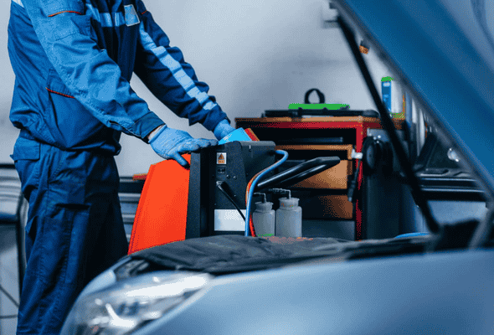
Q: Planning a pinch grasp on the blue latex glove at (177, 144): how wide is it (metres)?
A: Around 0.10 meters, I'd say.
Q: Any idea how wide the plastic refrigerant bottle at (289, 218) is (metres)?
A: Around 0.09 meters across.
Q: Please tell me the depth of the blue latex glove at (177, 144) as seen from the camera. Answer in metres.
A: The camera is 1.82 meters from the blue latex glove at (177, 144).
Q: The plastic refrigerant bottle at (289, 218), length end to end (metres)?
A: 0.16 meters end to end.
